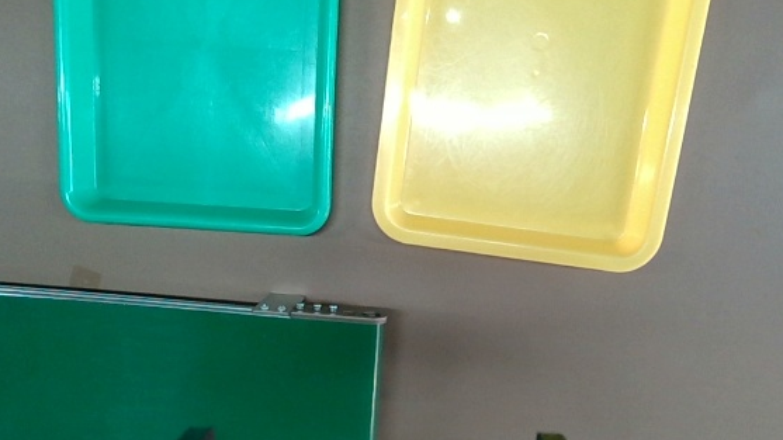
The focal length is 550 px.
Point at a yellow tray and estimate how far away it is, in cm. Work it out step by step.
Position in the image: (548, 33)
Edge pixels: (390, 54), (690, 91)
Apparent size = √((690 − 390)² + (91 − 54)²) = 302 px
Real size ≈ 26.3 cm
Distance = focal length × real size ÷ apparent size = 550 × 26.3 ÷ 302 = 47.9 cm
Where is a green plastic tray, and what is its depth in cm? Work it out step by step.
Position in the image: (196, 11)
Edge pixels: (58, 70), (335, 70)
Apparent size = 335 − 58 = 277 px
Real size ≈ 25.2 cm
Distance = focal length × real size ÷ apparent size = 550 × 25.2 ÷ 277 = 50.0 cm
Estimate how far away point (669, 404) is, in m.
0.541
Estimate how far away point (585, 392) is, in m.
0.542
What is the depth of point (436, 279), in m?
0.528
